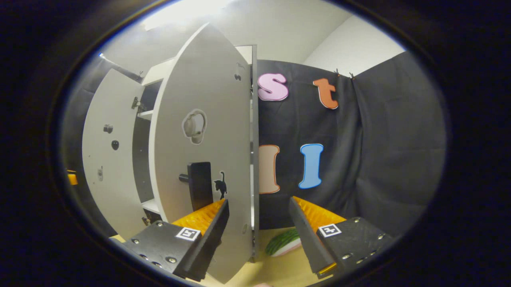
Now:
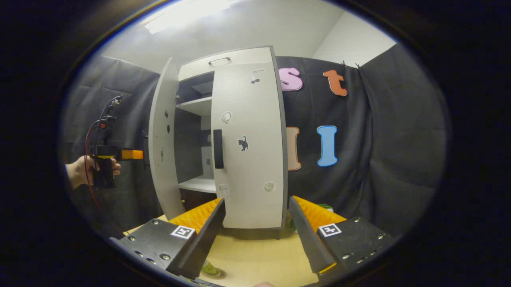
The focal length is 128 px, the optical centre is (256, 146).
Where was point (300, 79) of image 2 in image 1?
[285, 87]
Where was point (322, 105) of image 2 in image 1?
[309, 119]
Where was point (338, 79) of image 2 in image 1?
[329, 89]
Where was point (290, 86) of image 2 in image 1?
[273, 95]
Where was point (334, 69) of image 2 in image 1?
[325, 78]
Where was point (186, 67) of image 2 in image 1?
[155, 68]
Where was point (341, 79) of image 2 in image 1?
[332, 89]
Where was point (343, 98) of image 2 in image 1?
[333, 111]
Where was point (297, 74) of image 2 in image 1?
[283, 81]
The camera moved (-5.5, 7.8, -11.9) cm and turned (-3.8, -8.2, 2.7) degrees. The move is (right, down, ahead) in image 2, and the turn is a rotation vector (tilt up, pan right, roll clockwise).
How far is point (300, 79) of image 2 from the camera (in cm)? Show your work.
Same point in image 1: (285, 87)
Lens distortion: too large to triangulate
Estimated depth: about 78.0 cm
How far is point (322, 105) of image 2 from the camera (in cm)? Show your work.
Same point in image 1: (309, 119)
Lens distortion: too large to triangulate
Estimated depth: about 77.9 cm
